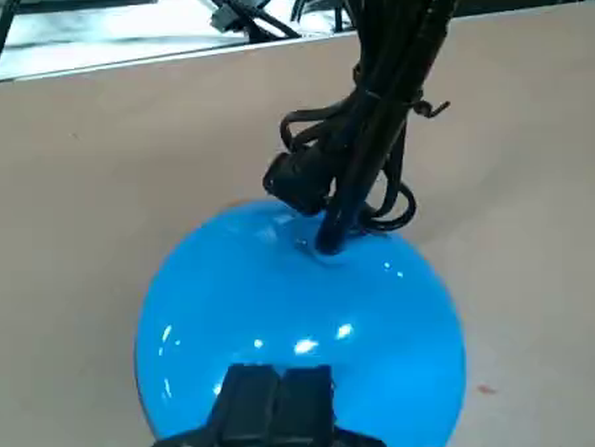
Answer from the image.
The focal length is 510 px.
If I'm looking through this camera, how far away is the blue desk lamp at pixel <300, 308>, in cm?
21.8
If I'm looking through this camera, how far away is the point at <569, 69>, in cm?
36.4
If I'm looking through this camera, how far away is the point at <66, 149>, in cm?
25.7
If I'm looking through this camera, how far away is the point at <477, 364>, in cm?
23.0
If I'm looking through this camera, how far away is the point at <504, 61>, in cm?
35.6
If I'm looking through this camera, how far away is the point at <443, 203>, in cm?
27.7
